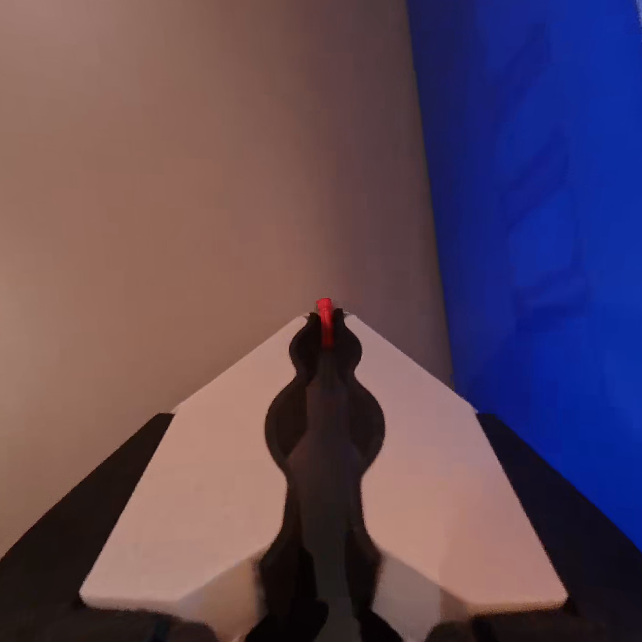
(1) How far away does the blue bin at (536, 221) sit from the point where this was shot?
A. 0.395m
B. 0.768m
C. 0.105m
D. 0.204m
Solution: C. 0.105m
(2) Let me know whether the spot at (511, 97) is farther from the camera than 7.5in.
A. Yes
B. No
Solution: B. No
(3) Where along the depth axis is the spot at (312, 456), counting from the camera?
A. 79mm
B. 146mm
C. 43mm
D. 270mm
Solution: B. 146mm
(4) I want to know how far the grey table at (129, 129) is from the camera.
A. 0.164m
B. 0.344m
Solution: A. 0.164m
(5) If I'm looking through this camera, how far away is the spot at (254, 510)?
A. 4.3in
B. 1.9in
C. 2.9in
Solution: C. 2.9in
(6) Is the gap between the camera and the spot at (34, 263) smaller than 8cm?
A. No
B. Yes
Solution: A. No
